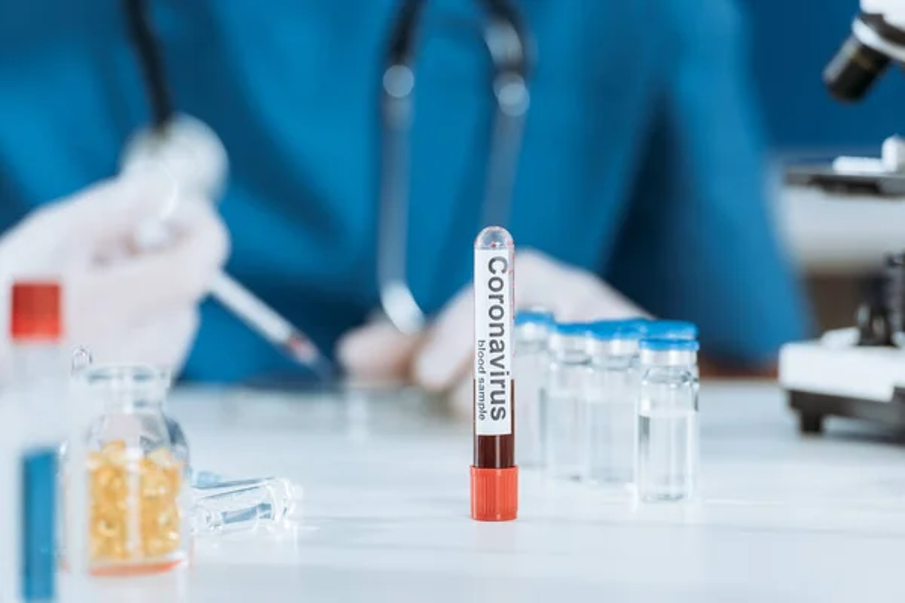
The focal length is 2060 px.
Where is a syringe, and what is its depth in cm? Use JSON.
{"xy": [207, 180], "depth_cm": 100.8}
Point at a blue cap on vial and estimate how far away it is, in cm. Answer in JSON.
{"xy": [667, 329], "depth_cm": 69.3}
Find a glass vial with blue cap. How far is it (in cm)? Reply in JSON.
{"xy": [611, 404], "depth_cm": 71.3}
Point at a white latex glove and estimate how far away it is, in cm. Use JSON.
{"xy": [456, 329], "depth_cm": 88.8}
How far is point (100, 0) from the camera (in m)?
1.074
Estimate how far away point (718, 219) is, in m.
1.167
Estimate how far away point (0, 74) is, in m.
1.071
